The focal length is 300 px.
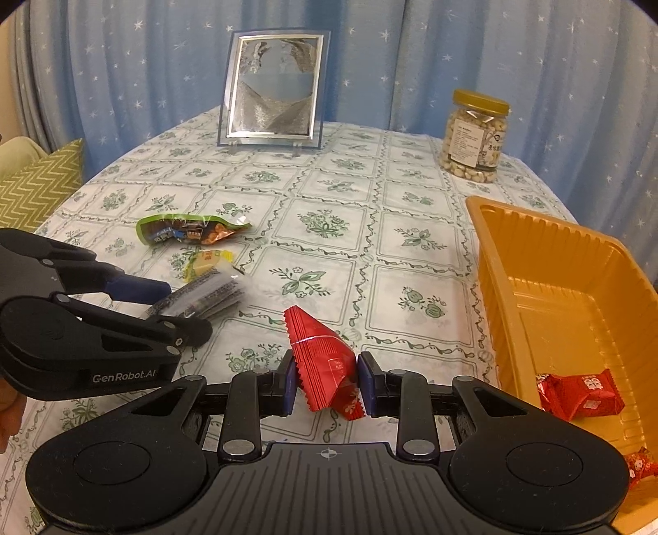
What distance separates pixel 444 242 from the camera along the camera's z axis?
0.30 meters

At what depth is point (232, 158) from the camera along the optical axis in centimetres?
43.4

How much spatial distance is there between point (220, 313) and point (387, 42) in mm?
642

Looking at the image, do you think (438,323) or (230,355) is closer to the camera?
(230,355)

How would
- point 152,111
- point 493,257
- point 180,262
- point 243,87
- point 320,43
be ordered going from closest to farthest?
1. point 493,257
2. point 180,262
3. point 320,43
4. point 243,87
5. point 152,111

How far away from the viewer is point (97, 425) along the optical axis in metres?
0.05

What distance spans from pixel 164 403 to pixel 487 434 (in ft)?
0.28

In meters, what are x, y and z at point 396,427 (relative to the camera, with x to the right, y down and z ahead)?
(0.040, 0.083, 0.163)

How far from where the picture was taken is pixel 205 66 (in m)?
0.61

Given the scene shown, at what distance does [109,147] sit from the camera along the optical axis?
0.83 meters

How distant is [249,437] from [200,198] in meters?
0.34

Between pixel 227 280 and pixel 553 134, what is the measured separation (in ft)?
2.85

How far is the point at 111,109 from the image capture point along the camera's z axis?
0.74 metres

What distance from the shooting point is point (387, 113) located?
0.62 meters

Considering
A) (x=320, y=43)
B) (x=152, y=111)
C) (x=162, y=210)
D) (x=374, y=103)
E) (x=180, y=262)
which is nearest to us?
(x=180, y=262)

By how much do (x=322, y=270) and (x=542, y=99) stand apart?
0.76 m

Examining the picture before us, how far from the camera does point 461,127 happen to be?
15.56 inches

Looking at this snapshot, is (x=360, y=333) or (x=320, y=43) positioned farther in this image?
(x=320, y=43)

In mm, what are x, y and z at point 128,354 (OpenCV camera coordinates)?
(-80, 28, 103)

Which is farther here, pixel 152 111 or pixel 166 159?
pixel 152 111

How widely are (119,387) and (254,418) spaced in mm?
74

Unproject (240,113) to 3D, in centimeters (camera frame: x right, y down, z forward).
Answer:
(-14.2, -28.0, 43.4)

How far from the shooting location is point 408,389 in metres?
0.08
